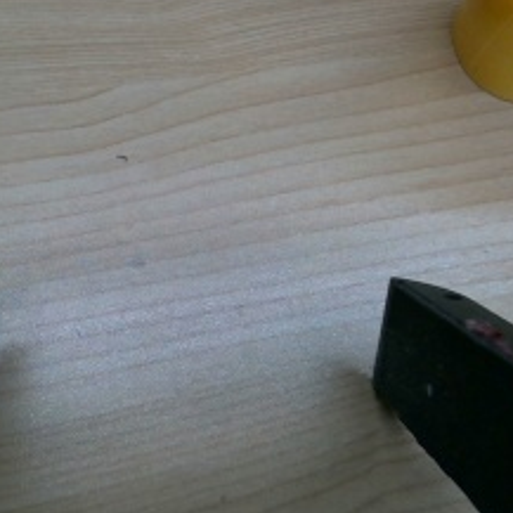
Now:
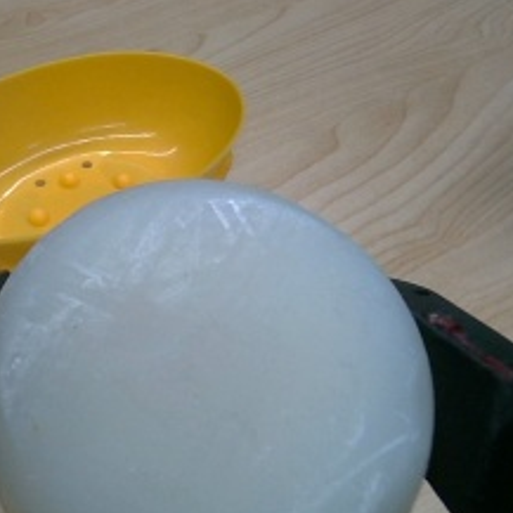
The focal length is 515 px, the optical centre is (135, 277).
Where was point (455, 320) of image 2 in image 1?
on the gripper
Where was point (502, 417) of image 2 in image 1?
on the gripper
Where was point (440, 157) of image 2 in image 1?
out of view
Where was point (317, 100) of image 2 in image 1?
out of view
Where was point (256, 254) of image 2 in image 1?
out of view
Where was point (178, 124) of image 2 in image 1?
out of view
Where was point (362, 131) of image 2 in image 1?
out of view
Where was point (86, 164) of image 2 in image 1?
out of view
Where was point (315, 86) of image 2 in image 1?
out of view
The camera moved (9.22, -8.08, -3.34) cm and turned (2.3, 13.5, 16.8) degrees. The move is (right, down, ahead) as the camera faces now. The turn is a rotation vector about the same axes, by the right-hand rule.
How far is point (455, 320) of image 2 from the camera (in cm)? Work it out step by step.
Match in image 1: it moves with the camera, so can't triangulate
Depth by eye: about 7.8 cm
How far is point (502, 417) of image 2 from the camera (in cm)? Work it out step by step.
Match in image 1: it moves with the camera, so can't triangulate
Depth by eye: about 6.6 cm
